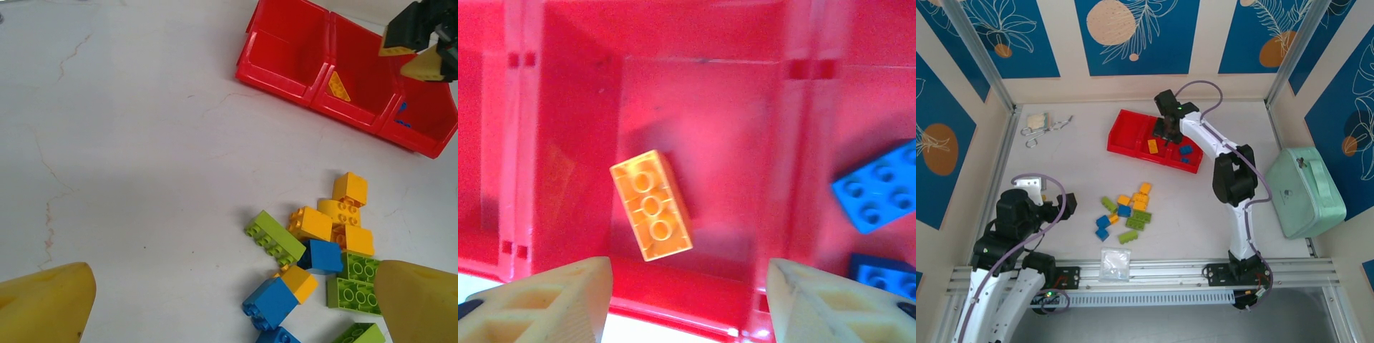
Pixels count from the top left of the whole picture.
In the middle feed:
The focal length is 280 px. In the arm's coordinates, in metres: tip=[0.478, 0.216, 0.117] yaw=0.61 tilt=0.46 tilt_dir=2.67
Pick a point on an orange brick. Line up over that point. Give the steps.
Orange brick: at (651, 205)
Spot straight below the gripper: (721, 213)
Offset right in the image ~ -0.042 m
Offset up in the image ~ 0.008 m
Image right, in the arm's axes = (cos(yaw), sin(yaw)) = (cos(0.61), sin(0.61)) = (0.820, 0.573)
Image up, in the arm's axes = (-sin(yaw), cos(yaw)) = (-0.573, 0.820)
Move = offset right * image right + offset up * image up = -0.042 * (0.820, 0.573) + 0.008 * (-0.573, 0.820) = (-0.039, -0.018) m
Target = tip + move = (0.478, 0.216) + (-0.039, -0.018) = (0.439, 0.198) m
Length of the move = sqrt((-0.039)**2 + (-0.018)**2) = 0.043 m
Lined up before the move (within 0.02 m)? 0.043 >= 0.02, so no
